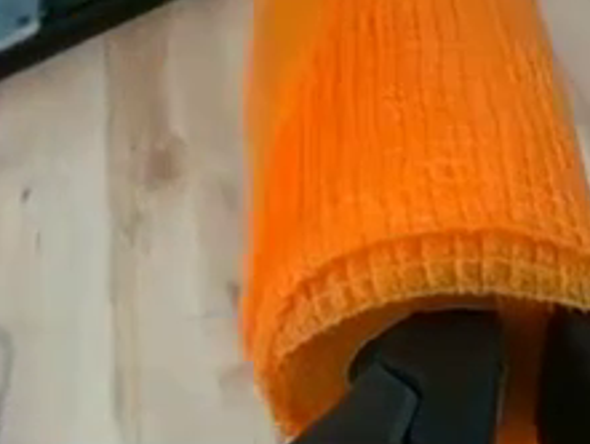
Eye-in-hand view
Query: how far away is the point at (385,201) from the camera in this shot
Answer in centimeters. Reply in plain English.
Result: Somewhere near 9.3cm.
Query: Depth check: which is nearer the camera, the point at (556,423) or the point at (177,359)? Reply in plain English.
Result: The point at (556,423) is closest.
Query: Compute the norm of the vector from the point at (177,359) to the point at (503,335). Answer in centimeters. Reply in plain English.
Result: roughly 31.2cm
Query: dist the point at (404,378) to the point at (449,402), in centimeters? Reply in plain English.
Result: It's about 0.6cm.
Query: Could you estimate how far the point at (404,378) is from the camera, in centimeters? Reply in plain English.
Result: Close to 7.1cm.
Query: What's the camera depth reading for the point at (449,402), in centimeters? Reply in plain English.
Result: Estimated at 6.7cm.
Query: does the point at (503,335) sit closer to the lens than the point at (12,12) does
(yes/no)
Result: Yes.
